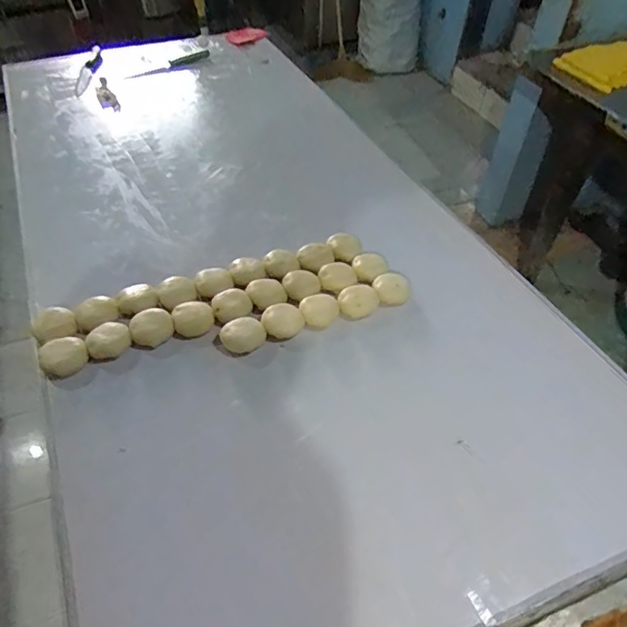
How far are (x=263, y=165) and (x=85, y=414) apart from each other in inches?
27.38

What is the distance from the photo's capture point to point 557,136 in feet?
6.504

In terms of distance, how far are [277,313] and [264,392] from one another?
127mm

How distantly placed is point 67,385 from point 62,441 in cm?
7.6

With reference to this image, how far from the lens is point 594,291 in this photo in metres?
2.003

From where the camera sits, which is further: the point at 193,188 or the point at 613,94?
the point at 613,94

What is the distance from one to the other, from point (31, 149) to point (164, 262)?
0.560 meters

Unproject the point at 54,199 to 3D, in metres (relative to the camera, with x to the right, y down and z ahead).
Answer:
(-0.537, -0.237, 1.027)

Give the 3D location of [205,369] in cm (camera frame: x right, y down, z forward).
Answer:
(-16.1, 8.4, 73.8)

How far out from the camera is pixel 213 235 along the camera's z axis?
95.9 centimetres

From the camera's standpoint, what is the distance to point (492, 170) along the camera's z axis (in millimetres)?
2169

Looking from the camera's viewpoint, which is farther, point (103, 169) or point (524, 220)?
point (524, 220)

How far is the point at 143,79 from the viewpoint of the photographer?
1.448 m

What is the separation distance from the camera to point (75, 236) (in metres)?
0.966

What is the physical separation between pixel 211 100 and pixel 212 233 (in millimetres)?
561

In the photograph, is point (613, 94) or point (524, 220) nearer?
point (613, 94)

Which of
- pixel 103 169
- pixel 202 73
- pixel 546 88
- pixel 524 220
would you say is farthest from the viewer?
pixel 524 220

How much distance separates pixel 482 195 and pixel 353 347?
1786 mm

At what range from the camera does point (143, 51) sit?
4.937 ft

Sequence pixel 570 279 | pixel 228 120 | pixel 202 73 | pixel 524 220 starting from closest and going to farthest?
1. pixel 228 120
2. pixel 202 73
3. pixel 570 279
4. pixel 524 220

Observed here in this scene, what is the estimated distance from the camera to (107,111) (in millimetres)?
1302

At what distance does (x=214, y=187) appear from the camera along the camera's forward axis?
107.8cm

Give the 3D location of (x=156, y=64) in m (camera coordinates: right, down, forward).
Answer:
(-0.493, -0.782, 1.554)
